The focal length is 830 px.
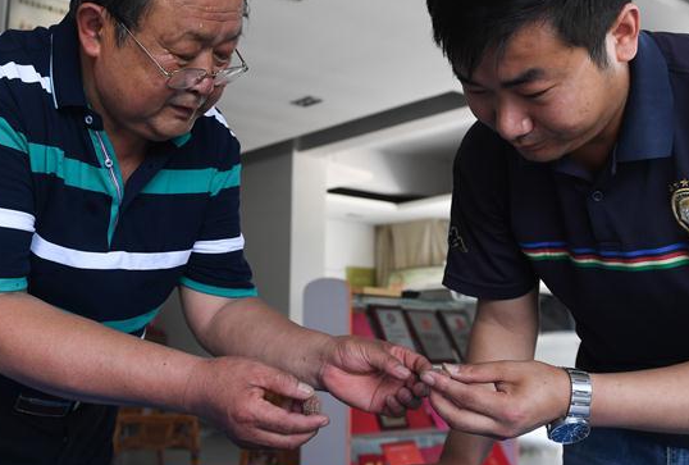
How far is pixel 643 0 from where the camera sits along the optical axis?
15.8ft

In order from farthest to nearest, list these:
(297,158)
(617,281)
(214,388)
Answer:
(297,158), (617,281), (214,388)

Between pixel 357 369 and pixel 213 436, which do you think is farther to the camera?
pixel 213 436

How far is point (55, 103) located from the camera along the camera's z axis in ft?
3.95

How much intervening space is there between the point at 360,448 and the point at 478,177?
2.26 m

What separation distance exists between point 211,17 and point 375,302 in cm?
255

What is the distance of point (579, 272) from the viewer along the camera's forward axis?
129 cm

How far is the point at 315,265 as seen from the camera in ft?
28.3

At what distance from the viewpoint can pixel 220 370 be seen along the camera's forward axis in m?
1.00

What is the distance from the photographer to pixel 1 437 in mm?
1263

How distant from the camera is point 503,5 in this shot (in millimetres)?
1035

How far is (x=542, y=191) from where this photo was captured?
1.32m

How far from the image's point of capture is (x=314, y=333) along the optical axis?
1354mm

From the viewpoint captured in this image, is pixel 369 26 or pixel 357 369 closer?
pixel 357 369

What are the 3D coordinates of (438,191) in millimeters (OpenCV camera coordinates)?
(1308, -573, 11657)

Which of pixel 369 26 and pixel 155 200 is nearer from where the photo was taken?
pixel 155 200

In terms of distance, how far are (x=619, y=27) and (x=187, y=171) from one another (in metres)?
0.70

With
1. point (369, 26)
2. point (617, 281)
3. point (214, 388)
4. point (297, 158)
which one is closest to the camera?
point (214, 388)

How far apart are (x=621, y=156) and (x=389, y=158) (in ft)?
32.6

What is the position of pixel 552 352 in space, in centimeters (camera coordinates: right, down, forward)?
(177, 103, 720)

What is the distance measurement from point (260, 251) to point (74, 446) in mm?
7416

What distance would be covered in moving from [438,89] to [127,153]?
17.6 feet

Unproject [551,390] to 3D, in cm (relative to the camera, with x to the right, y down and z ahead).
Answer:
(26, 20, 106)
